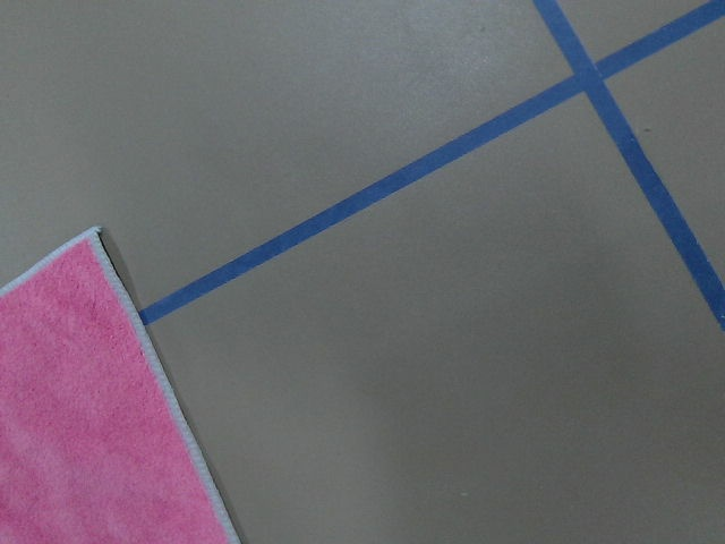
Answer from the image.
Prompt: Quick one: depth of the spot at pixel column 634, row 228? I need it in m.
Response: 0.261 meters

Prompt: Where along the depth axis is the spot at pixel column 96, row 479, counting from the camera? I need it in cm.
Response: 31.7 centimeters

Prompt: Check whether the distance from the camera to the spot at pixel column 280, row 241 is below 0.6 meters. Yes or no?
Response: Yes

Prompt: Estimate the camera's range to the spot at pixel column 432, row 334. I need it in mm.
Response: 280 millimeters

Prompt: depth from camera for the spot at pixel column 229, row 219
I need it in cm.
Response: 31.4 centimeters

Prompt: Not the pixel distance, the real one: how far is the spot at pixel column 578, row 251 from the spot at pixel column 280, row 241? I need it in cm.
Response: 16.2 centimeters

